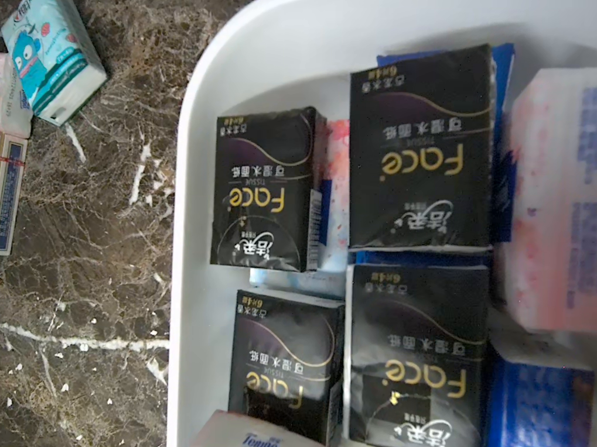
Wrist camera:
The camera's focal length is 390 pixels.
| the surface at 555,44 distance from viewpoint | 6in. |
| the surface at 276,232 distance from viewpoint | 6in. |
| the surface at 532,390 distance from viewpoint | 5in. |
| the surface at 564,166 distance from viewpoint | 5in. |
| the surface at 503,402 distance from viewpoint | 5in. |
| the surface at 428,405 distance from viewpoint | 5in. |
